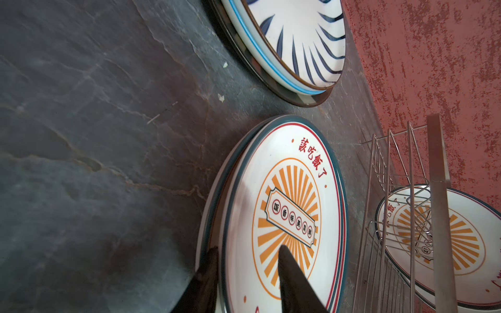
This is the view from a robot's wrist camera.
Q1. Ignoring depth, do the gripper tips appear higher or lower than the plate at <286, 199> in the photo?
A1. Lower

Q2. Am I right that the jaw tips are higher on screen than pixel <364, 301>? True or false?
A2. True

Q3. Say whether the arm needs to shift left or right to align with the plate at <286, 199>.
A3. Right

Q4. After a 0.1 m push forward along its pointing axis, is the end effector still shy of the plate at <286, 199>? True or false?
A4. False

